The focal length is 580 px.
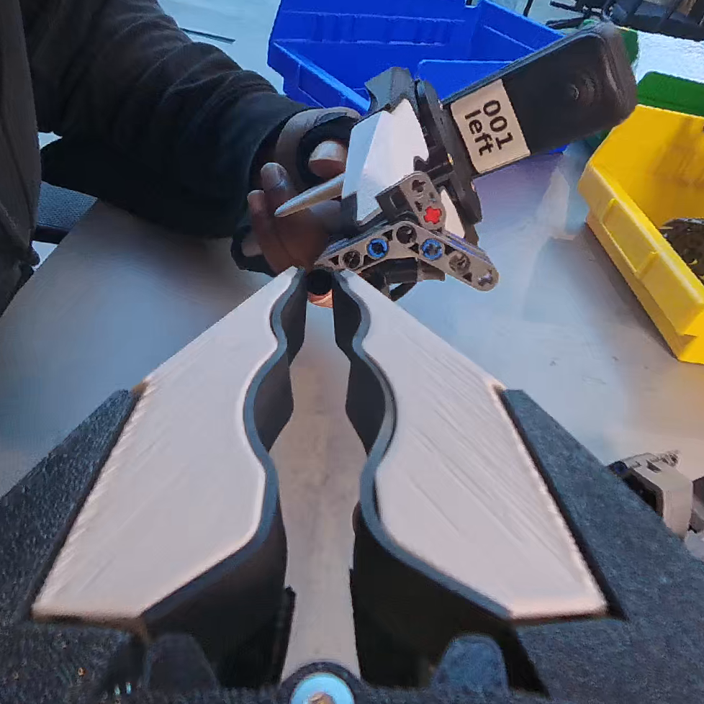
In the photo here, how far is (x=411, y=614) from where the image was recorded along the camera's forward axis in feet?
0.241

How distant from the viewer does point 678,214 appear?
0.534m

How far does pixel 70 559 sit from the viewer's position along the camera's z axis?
0.068 metres

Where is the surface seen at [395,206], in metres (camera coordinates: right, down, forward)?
(0.011, -0.041, 0.163)

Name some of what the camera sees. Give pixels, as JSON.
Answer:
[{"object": "small black pin", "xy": [317, 281]}]

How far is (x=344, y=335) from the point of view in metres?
0.132

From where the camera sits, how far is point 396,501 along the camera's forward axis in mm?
77

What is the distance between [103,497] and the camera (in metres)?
0.075

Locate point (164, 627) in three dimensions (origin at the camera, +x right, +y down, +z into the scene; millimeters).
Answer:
(-21, 30, 63)

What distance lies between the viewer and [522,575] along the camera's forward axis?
6.9 cm

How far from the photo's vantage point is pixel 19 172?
290mm

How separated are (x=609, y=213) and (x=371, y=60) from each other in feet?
1.122
